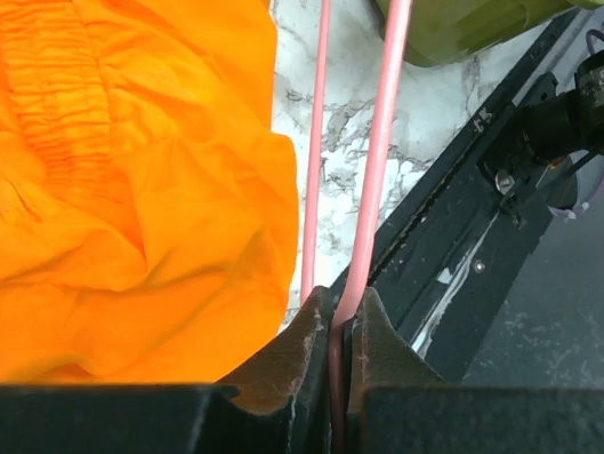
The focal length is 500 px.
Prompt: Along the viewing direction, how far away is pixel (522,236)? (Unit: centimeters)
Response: I'd estimate 48.9 cm.

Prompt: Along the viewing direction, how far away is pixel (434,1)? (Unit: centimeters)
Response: I'd estimate 37.9 cm.

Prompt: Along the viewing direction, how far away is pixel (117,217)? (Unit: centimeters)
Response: I'd estimate 23.7 cm.

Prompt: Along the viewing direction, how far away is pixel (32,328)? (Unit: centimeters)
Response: I'd estimate 20.9 cm.

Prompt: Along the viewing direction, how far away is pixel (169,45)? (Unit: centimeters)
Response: I'd estimate 27.9 cm.

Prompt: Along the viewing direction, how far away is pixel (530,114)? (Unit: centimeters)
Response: I'd estimate 49.9 cm.

